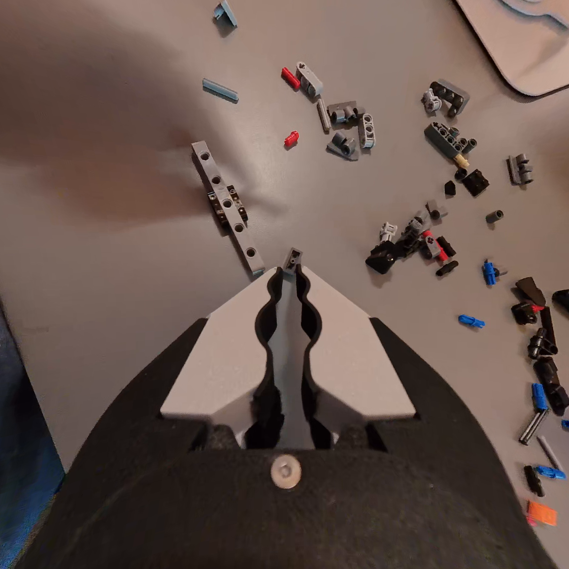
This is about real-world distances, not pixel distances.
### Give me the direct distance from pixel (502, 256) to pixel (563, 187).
100 millimeters

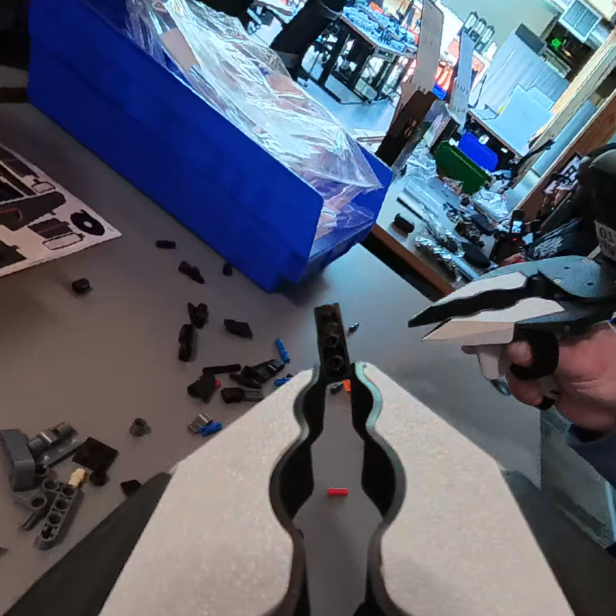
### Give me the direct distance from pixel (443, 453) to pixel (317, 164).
417 millimeters

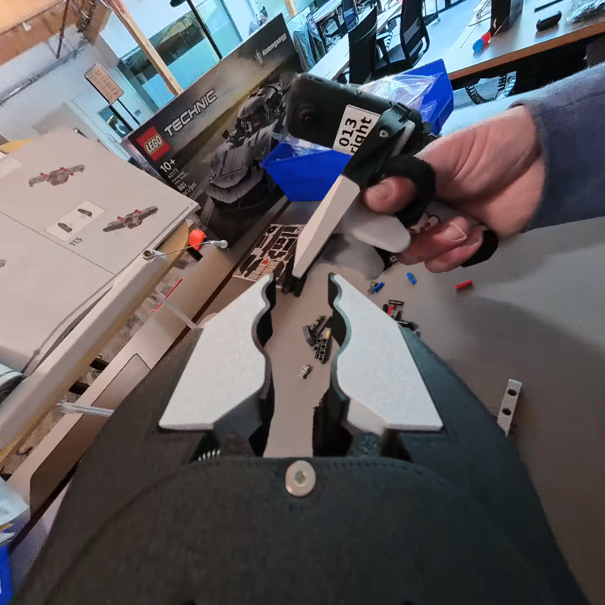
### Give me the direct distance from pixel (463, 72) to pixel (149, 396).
1794 millimeters

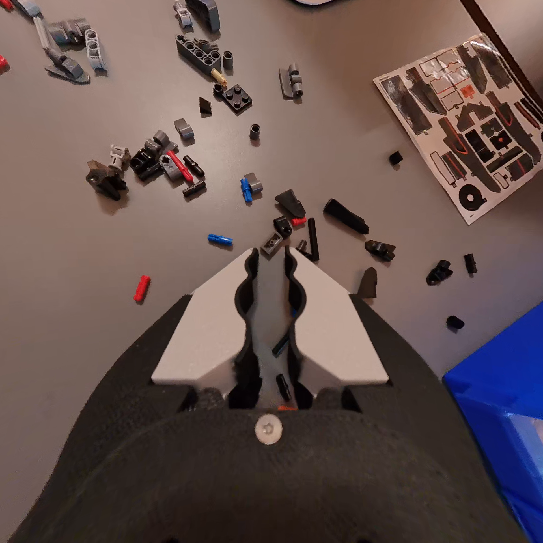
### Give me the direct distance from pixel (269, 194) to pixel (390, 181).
103 millimeters

